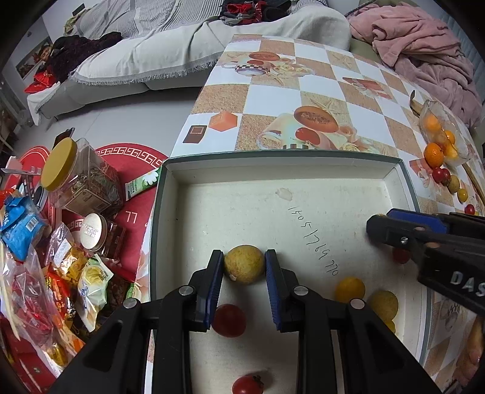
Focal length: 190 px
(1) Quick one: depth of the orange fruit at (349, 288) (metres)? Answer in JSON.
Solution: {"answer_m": 0.105}
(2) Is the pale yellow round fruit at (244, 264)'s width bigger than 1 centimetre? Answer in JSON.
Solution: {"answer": true}
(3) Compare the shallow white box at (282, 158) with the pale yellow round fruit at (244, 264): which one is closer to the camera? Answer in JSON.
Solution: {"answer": "pale yellow round fruit"}
